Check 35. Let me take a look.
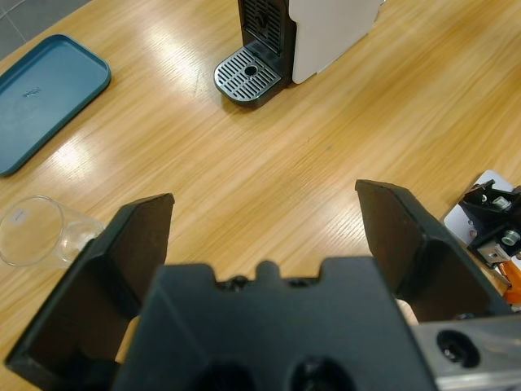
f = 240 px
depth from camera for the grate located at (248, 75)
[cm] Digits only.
34.8

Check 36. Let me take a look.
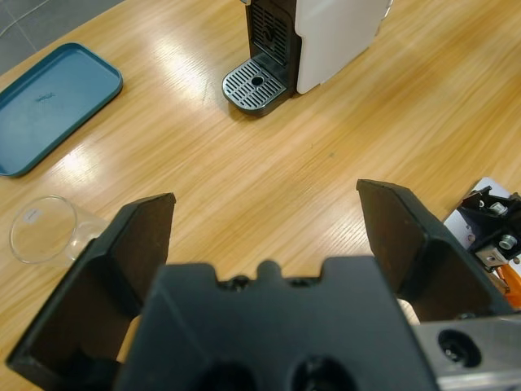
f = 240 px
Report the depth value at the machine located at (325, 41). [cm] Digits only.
32.1

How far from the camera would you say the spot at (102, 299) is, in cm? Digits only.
7.5

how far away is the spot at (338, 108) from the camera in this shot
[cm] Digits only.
38.0

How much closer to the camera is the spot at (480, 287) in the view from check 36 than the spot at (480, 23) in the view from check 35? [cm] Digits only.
34.3

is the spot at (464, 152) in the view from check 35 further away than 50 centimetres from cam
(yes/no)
no

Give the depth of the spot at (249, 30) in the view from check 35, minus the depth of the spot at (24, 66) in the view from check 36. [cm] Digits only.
-9.5

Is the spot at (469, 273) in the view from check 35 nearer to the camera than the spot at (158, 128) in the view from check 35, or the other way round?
spot at (469, 273) in the view from check 35

